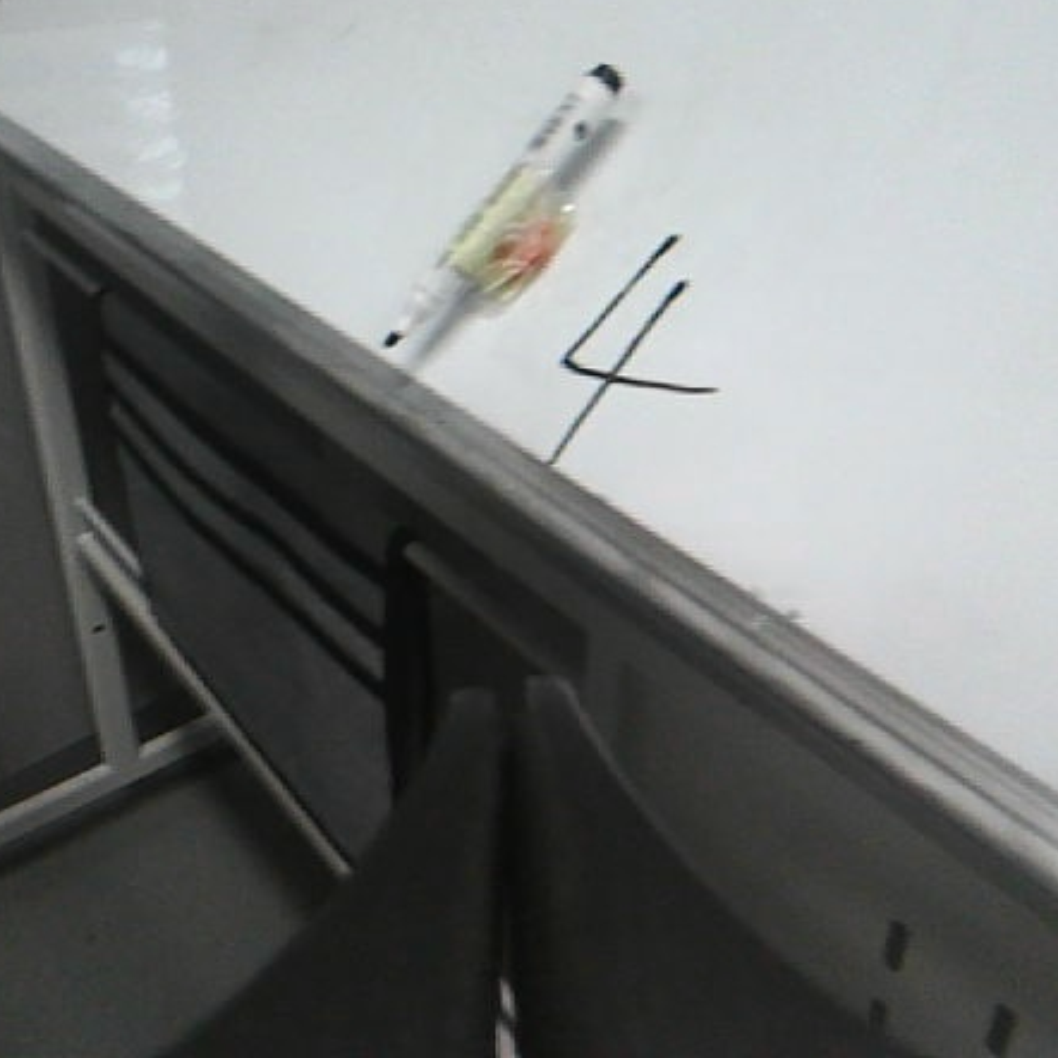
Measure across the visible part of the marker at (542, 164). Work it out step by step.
True span ~ 12.3 cm
Opposite edges: (418, 326), (615, 71)
Apparent span = sqrt((615 - 418)**2 + (326 - 71)**2) = 322 px
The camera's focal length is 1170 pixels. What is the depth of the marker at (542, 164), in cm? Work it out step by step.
Depth = focal length * true span / apparent span = 1170 * 12.3 / 322 = 44.7 cm
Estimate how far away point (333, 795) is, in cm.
78.7
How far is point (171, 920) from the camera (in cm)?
131.1
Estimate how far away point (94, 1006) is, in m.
1.22
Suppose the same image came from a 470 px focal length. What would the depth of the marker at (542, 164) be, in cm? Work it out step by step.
Depth = focal length * true span / apparent span = 470 * 12.3 / 322 = 18.0 cm
